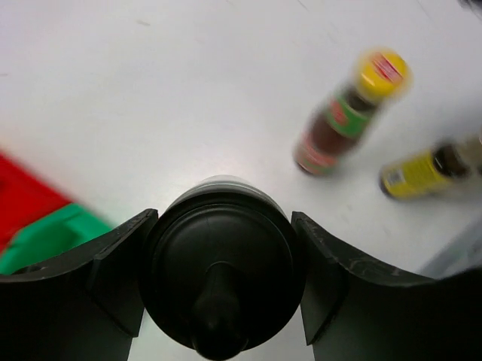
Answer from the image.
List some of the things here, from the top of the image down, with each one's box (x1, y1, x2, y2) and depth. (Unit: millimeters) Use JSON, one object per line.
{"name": "sauce bottle with yellow cap", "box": [294, 49, 410, 175], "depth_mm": 189}
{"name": "yellow label bottle", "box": [380, 144, 470, 199], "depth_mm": 268}
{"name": "red plastic bin", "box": [0, 154, 71, 253], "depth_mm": 352}
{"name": "green plastic bin", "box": [0, 204, 112, 275], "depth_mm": 320}

